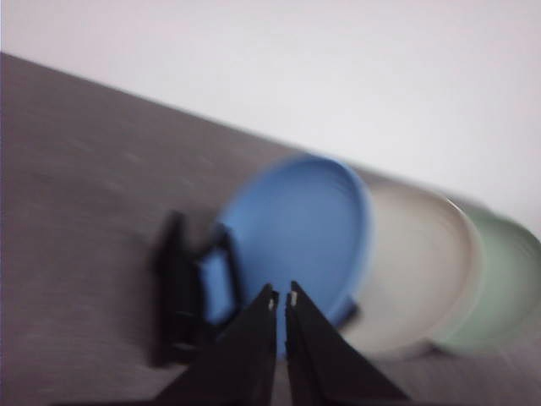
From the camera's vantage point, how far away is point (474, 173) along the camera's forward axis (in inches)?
36.22

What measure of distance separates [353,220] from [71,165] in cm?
35.3

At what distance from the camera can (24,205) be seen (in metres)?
0.398

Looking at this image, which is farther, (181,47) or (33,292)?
(181,47)

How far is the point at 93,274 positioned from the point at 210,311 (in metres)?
0.126

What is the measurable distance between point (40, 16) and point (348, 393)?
707 millimetres

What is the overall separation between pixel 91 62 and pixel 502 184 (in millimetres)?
947

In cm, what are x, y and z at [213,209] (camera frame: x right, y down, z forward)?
(-9.6, 1.0, 54.0)

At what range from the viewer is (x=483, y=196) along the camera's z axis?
97.5cm

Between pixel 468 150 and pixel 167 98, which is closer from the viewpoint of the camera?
pixel 167 98

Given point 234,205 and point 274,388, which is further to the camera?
point 234,205

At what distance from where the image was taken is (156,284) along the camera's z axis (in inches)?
15.32

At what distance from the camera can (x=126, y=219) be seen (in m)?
0.449

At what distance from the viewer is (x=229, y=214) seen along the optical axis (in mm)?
445

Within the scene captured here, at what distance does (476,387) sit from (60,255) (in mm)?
518

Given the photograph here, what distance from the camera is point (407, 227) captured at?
1.499 ft

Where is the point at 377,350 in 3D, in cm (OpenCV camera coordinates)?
(9.8, 15.1, 39.3)

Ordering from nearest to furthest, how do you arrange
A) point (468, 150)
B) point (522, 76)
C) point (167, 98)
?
1. point (167, 98)
2. point (522, 76)
3. point (468, 150)

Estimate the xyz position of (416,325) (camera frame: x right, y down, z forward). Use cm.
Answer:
(13.8, 12.6, 39.4)

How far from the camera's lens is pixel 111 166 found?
510 mm

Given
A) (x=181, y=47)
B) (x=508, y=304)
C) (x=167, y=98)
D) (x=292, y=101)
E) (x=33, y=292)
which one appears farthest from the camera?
(x=292, y=101)

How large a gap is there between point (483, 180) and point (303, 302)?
971 millimetres

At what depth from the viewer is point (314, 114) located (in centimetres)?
76.0
